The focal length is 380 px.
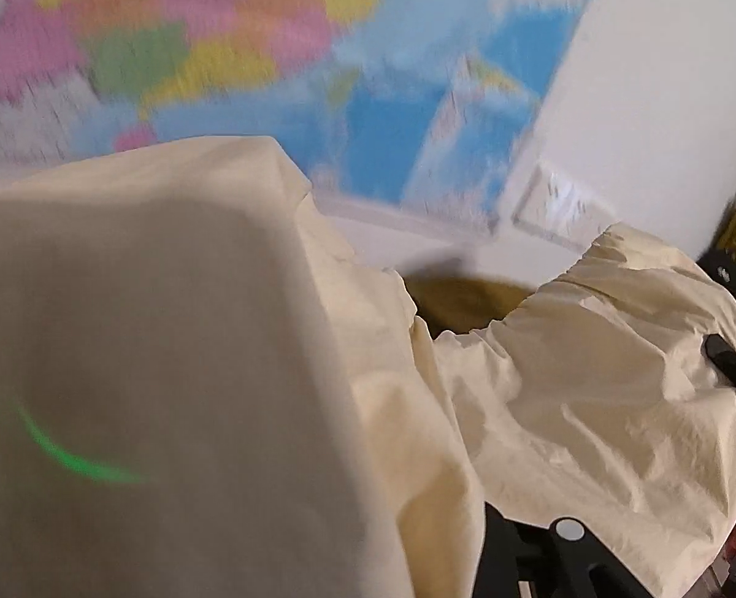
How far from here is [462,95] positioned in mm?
342

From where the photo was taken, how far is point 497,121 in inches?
14.71

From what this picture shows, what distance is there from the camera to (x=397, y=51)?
29.3 centimetres

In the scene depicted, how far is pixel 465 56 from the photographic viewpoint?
31.4 cm

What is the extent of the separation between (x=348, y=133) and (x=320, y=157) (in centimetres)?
3.5

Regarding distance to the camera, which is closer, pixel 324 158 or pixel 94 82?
pixel 94 82

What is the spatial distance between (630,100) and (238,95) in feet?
1.766

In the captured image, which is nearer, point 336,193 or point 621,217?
point 336,193

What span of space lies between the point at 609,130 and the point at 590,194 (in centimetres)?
10.9

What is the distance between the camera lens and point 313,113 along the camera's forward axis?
308mm

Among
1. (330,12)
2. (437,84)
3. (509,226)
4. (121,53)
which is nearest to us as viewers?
(121,53)

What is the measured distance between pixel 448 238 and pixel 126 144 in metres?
0.367

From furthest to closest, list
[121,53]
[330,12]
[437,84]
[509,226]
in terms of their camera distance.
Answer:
[509,226], [437,84], [330,12], [121,53]

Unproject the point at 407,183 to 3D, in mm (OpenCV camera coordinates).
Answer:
(43, -124, 388)

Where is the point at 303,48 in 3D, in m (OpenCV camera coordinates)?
(-0.051, -0.215, 0.266)

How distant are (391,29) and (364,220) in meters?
0.204

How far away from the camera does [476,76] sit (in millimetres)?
332

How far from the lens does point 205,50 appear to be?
236 mm

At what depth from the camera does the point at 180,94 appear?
0.250m

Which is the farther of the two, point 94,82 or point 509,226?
point 509,226

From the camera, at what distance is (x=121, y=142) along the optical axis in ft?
0.821

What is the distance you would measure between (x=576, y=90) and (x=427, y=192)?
257 mm

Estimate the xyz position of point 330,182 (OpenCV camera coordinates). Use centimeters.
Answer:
(-3.5, -11.5, 35.8)
